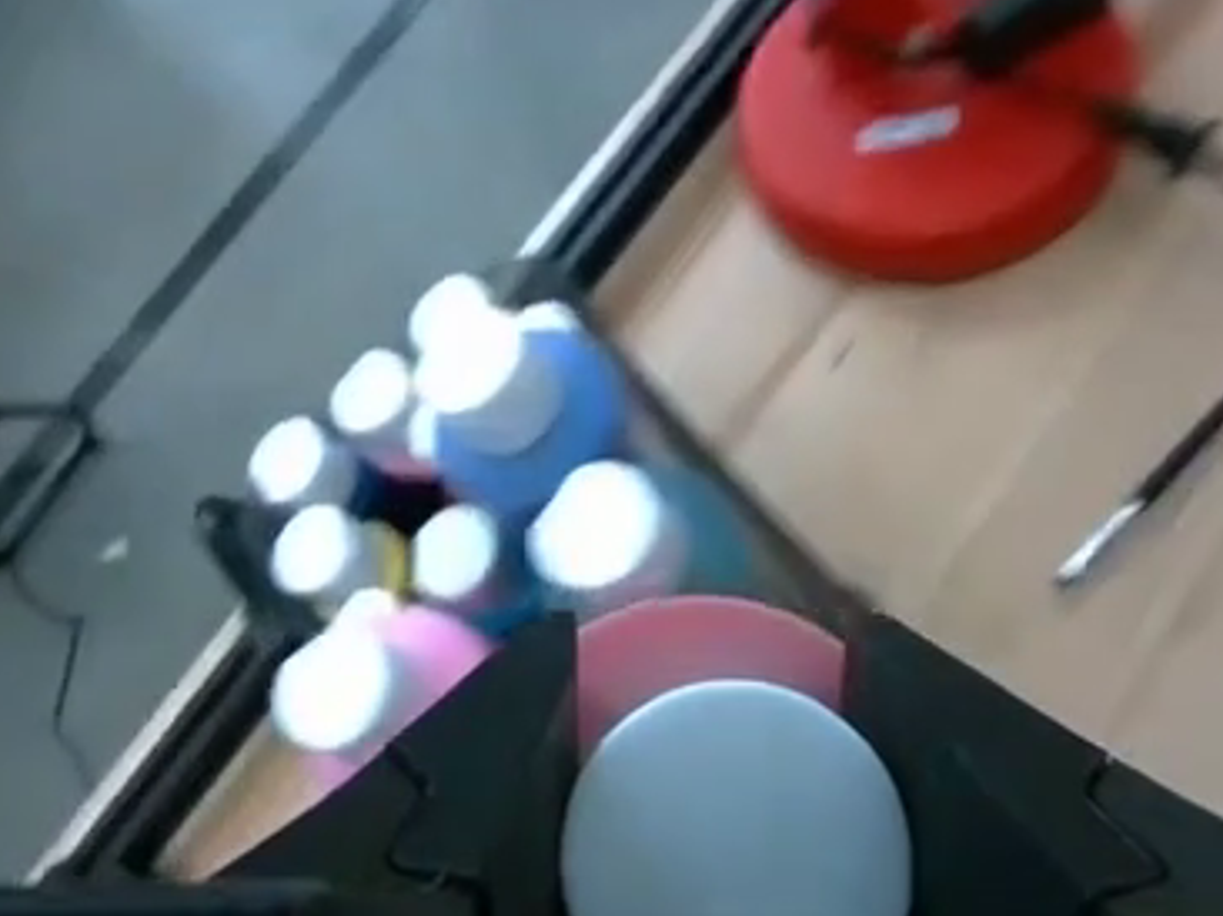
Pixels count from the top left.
* **point-to-point distance the pink bottle at pixel (372,673)–the white cap at pixel (305,469) (centimeters):** 12
* **farther item, the pink bottle at pixel (372,673) vs the white cap at pixel (305,469):** white cap
* **gripper opening for the white cap at pixel (305,469) (centimeters):** 3
